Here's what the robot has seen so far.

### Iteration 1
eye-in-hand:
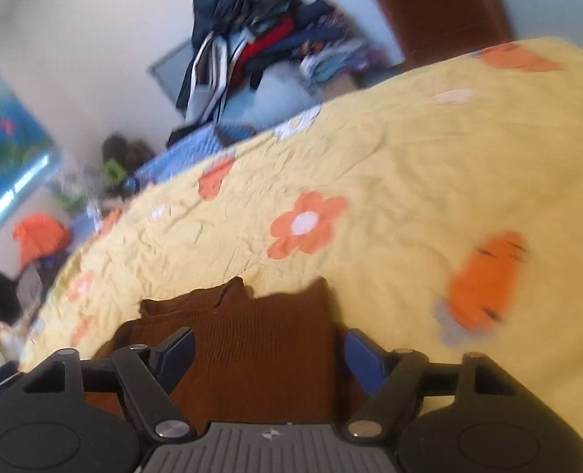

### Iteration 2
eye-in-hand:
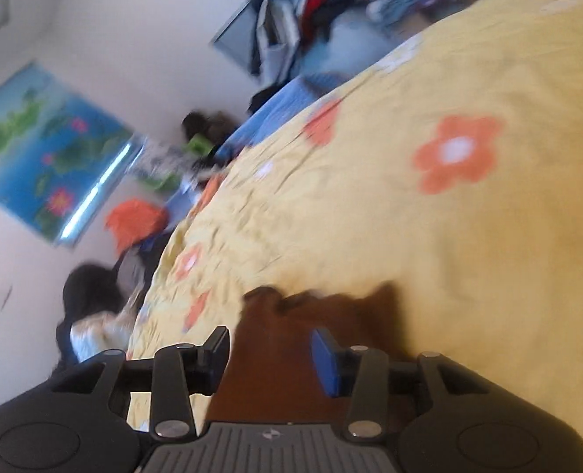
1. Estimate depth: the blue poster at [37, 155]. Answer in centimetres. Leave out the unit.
192.1
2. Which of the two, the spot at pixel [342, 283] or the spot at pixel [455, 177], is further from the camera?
spot at pixel [342, 283]
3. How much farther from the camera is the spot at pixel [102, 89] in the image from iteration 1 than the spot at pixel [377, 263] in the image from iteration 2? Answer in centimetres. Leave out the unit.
211.1
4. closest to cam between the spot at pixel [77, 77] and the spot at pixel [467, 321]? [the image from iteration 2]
spot at pixel [467, 321]
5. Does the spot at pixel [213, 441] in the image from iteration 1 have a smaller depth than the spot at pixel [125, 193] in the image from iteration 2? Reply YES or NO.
YES
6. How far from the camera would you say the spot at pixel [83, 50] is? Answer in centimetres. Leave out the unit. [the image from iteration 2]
234.3
